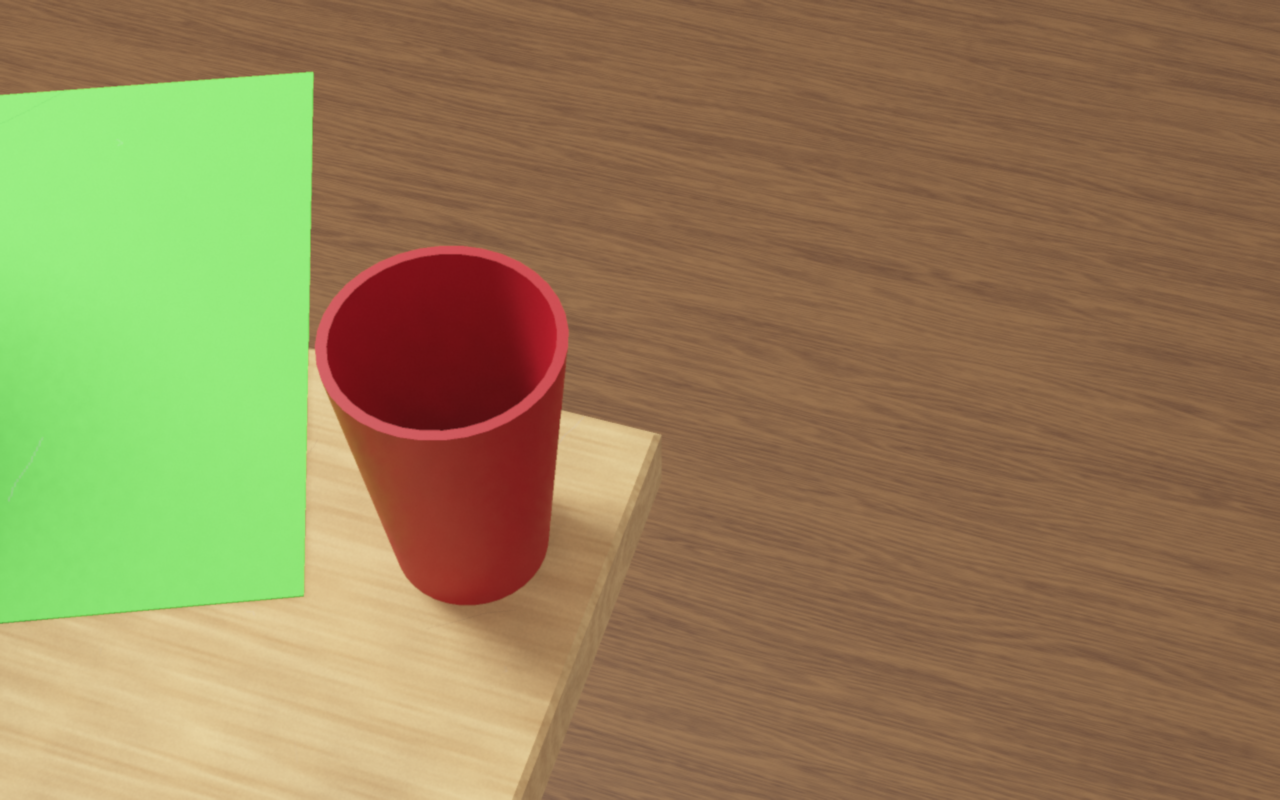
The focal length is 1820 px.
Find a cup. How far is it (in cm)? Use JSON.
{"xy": [443, 374], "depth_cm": 53.1}
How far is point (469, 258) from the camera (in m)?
0.499
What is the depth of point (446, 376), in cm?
53.2
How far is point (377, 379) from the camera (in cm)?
51.6
